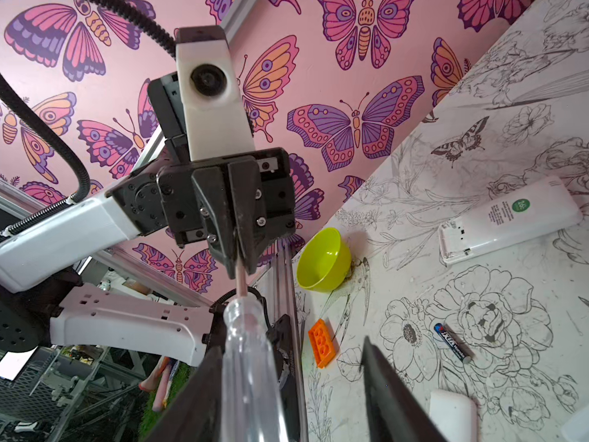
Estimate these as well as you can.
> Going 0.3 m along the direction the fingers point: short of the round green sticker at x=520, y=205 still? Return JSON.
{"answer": false}
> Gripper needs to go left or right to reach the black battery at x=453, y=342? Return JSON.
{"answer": "right"}
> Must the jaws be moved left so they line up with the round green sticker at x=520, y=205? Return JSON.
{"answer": false}
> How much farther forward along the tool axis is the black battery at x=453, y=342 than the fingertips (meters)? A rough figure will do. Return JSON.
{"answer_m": 0.13}
